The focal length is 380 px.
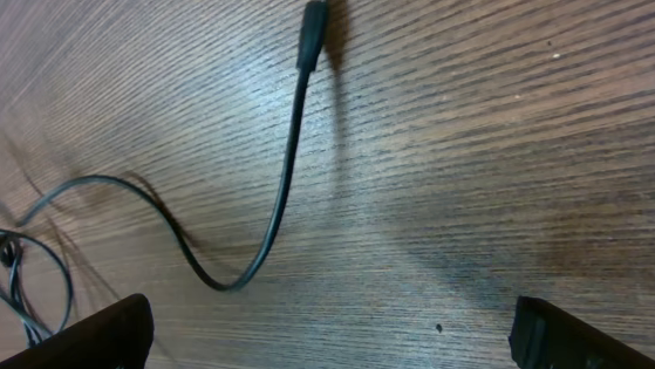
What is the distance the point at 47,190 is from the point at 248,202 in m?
0.19

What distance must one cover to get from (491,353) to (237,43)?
0.462ft

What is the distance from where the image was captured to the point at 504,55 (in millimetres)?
98

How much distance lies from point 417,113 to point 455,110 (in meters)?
0.01

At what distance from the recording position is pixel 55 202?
0.856 ft

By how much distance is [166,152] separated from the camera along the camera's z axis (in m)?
0.18

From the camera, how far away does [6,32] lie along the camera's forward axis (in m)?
0.24

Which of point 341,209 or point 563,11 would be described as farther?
point 341,209

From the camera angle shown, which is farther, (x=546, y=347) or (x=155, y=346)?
(x=155, y=346)

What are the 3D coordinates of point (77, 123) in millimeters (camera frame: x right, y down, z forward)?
(-144, -35, 220)

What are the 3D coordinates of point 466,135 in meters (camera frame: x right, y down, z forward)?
(0.041, -0.014, 0.109)

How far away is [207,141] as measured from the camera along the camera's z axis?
167 mm

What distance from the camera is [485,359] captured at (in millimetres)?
123

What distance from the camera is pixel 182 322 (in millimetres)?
213

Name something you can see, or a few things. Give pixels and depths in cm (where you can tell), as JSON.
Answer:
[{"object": "strand", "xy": [284, 188]}, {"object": "small plug", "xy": [314, 18], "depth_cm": 12.0}]

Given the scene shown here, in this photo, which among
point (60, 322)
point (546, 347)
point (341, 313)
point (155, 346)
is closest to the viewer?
point (546, 347)

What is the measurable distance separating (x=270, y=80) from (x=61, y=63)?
0.15 metres

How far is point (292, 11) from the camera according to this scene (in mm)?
129
